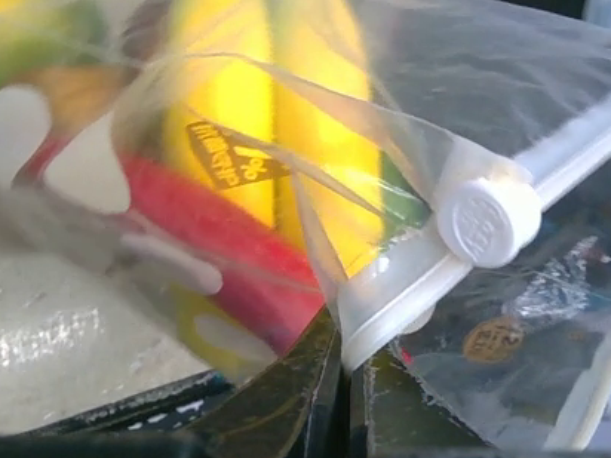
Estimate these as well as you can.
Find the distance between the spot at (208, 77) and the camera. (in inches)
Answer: 6.9in
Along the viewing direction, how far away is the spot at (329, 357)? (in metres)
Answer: 0.106m
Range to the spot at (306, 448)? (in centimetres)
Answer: 7.0cm
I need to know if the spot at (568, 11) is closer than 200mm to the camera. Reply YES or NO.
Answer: NO
